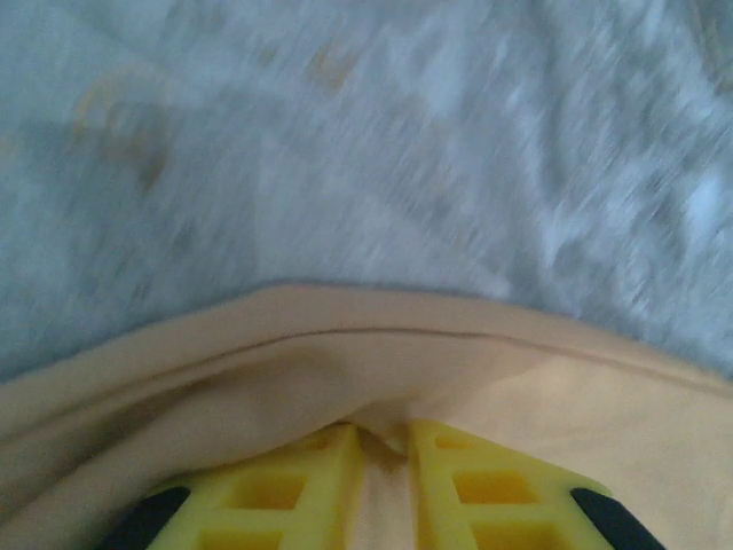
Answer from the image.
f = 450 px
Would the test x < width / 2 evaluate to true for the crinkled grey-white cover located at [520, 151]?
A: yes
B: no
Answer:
B
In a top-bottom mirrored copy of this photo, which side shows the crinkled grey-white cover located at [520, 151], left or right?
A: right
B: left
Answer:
A
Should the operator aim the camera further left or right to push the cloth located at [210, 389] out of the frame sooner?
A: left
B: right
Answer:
B
